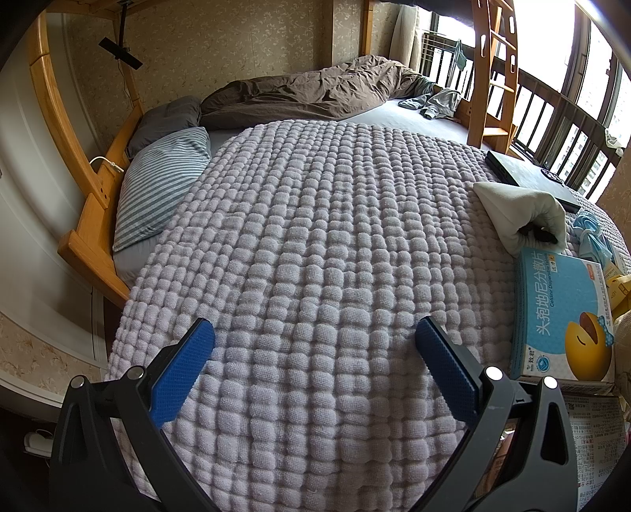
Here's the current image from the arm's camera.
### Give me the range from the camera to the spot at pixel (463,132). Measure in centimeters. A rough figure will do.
about 117 cm

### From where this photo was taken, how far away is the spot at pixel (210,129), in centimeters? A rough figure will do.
about 111 cm

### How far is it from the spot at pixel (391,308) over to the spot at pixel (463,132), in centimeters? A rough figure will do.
about 162 cm

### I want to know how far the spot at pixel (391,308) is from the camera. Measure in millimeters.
about 119 mm

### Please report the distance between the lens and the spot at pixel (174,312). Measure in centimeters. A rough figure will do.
about 12 cm

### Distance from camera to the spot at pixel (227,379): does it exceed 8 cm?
yes

